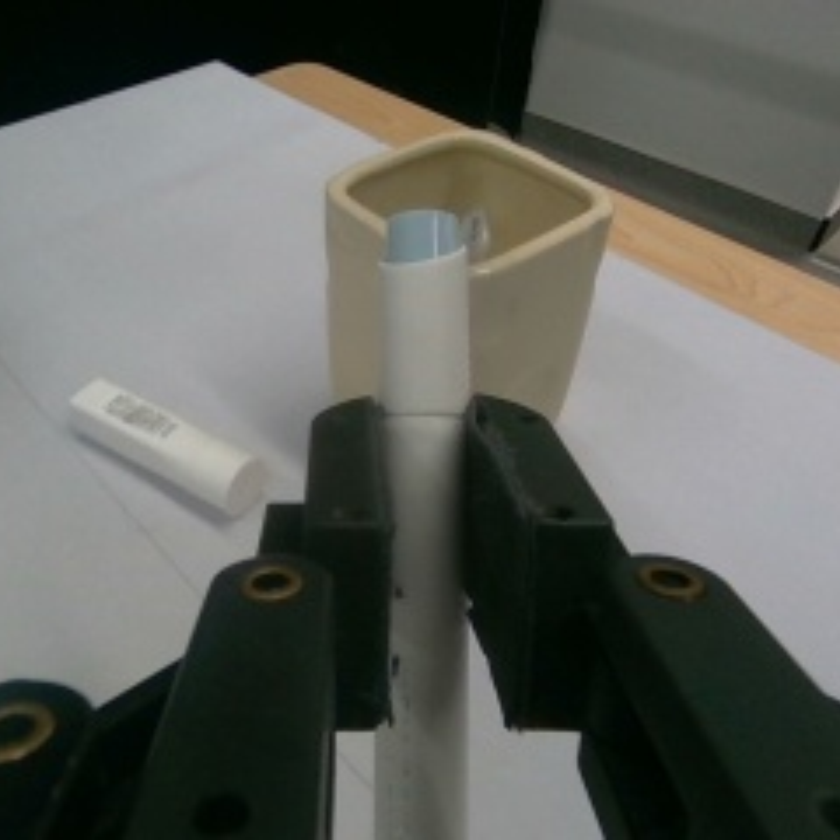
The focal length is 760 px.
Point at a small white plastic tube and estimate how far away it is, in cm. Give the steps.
Pixel: (117, 418)
Endpoints: (154, 471), (181, 421)
Apparent size = sqrt((181 - 154)**2 + (471 - 421)**2) = 57 px
Real size ~ 2.2 cm
Distance from the camera = focal length * real size / apparent size = 760 * 2.2 / 57 = 29.3 cm
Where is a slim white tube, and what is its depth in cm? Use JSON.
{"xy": [425, 267], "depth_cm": 9.1}
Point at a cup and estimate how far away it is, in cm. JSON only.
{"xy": [467, 173], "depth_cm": 30.1}
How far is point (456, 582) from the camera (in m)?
0.094
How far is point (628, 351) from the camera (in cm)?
36.9
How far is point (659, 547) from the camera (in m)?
0.287
